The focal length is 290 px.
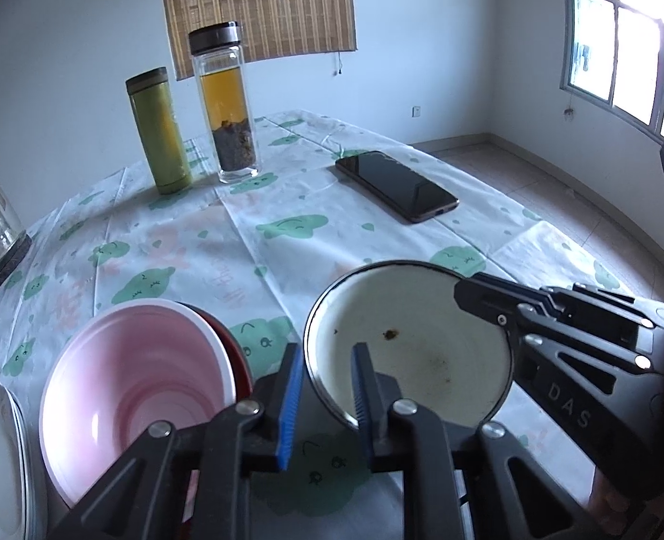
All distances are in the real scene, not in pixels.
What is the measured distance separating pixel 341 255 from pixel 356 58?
78.27 inches

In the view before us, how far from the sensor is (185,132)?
4.593ft

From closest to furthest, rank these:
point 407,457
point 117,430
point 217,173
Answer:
point 407,457 → point 117,430 → point 217,173

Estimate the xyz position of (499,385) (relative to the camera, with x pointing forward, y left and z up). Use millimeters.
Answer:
(121, -85, -58)

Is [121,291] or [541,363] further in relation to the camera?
[121,291]

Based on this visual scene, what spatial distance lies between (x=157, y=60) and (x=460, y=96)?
8.130 ft

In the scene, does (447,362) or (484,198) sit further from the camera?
(484,198)

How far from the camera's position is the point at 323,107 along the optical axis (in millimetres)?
1742

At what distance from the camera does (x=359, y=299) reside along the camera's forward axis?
0.529ft

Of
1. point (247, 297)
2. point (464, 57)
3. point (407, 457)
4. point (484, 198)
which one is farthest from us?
point (464, 57)

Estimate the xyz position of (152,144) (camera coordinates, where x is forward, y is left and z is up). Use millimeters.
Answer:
(319, 247, 176)

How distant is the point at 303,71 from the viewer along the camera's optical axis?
152.5 centimetres

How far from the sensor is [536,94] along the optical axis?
1.933m

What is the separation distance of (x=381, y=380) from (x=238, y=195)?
30.1 cm

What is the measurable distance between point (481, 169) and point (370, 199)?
2343 millimetres

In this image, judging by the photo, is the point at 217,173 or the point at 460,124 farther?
the point at 460,124

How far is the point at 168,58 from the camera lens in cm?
107.9

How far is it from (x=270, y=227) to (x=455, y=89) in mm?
2722

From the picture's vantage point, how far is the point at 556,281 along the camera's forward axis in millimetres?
213

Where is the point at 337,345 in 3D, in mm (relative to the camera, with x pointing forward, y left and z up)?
(147, -3, -39)

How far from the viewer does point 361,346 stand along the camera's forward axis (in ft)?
0.377

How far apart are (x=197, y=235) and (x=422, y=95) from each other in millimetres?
2418

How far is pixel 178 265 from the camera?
0.247 meters
